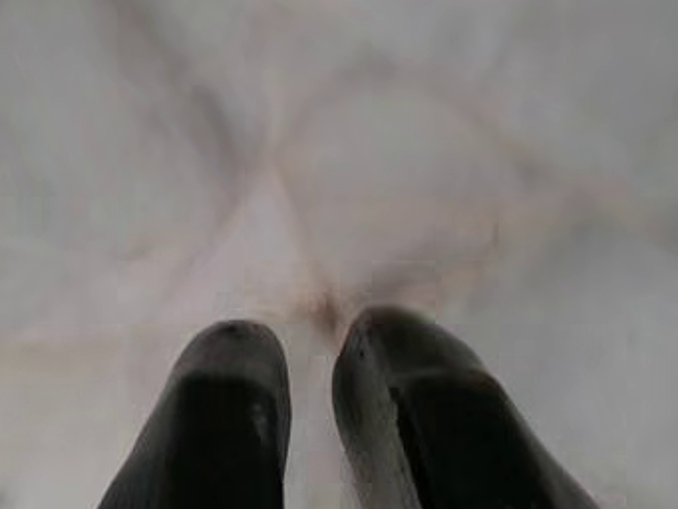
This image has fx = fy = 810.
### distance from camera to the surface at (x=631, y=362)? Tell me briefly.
0.700 metres.

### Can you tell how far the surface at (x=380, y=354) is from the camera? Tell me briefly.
The surface at (x=380, y=354) sits about 0.083 metres away.

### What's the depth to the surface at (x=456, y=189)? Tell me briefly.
Maybe 0.739 metres.

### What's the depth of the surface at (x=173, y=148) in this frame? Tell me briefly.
Roughly 0.756 metres from the viewpoint.

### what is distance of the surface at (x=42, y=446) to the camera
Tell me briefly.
Close to 0.664 metres.

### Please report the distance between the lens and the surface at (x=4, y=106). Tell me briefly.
Roughly 0.790 metres from the viewpoint.

